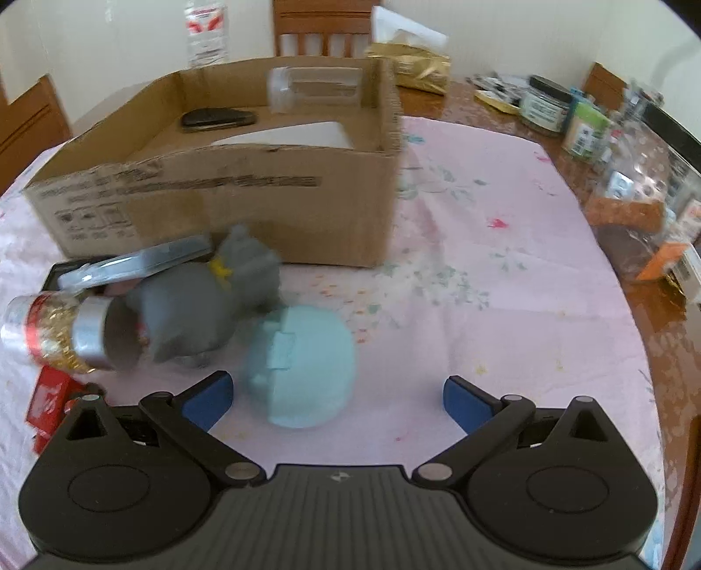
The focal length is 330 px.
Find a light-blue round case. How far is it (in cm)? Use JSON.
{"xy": [302, 364], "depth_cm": 13.4}
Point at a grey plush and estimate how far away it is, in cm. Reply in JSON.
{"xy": [205, 298], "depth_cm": 13.4}
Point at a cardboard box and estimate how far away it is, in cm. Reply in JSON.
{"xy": [228, 197], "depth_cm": 14.8}
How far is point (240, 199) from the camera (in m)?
0.149
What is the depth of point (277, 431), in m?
0.137
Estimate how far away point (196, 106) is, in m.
0.315
